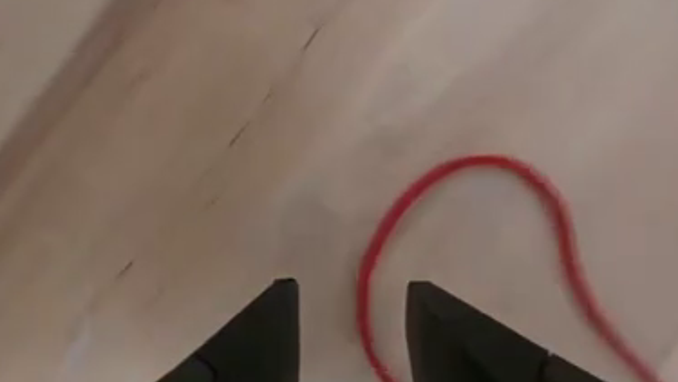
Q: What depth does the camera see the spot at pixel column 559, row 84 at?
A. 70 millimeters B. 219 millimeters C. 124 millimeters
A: C. 124 millimeters
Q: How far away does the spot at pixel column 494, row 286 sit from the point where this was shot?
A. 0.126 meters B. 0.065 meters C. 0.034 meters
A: A. 0.126 meters
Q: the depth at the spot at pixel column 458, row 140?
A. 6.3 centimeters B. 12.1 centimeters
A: B. 12.1 centimeters
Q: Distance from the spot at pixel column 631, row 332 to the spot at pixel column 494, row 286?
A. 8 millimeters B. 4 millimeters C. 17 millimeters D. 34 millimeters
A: D. 34 millimeters
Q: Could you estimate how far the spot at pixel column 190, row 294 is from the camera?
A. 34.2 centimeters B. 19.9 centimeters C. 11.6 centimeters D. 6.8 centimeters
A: C. 11.6 centimeters
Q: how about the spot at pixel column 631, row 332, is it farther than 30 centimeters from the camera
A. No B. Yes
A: A. No
